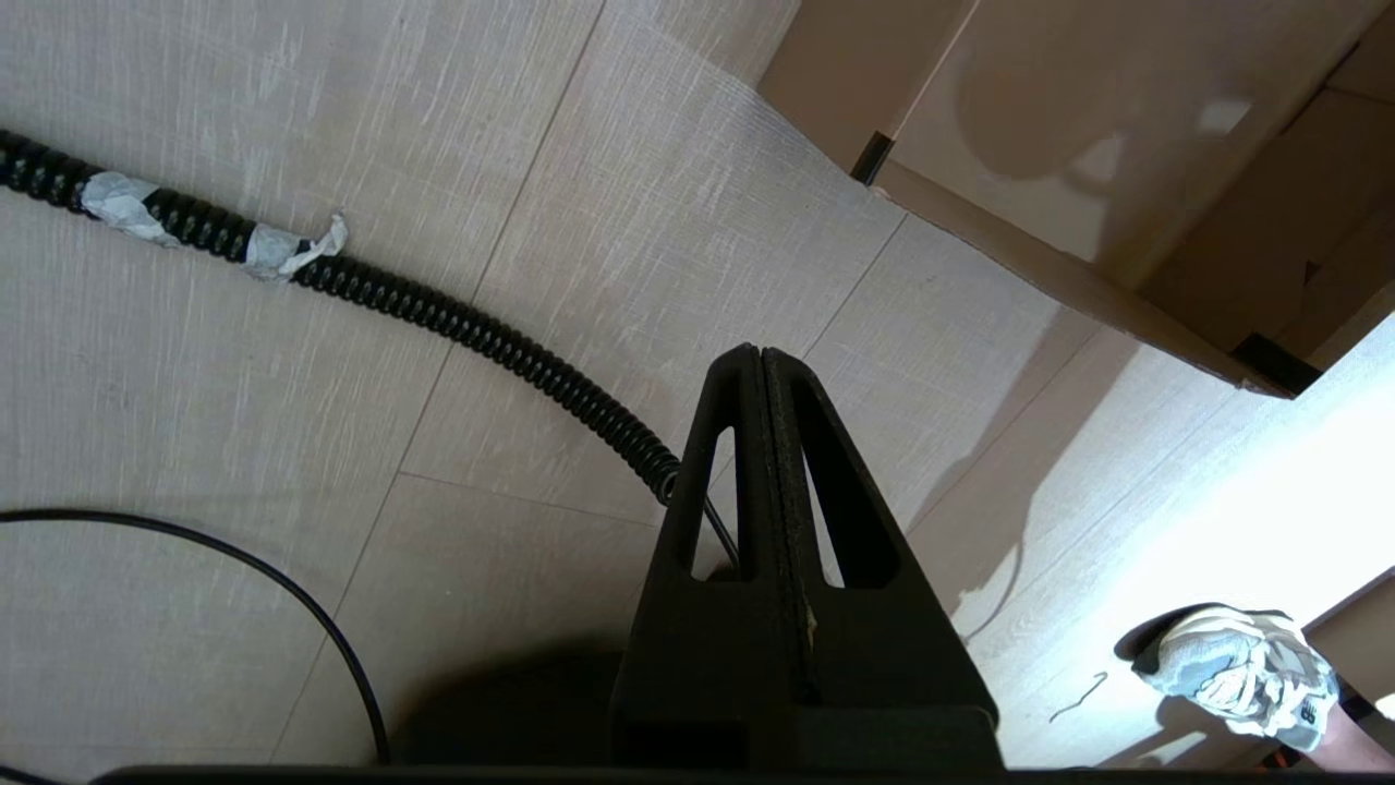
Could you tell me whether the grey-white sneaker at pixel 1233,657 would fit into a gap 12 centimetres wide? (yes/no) no
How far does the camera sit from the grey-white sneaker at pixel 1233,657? roughly 78.3 centimetres
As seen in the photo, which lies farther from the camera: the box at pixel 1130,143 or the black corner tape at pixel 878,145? the box
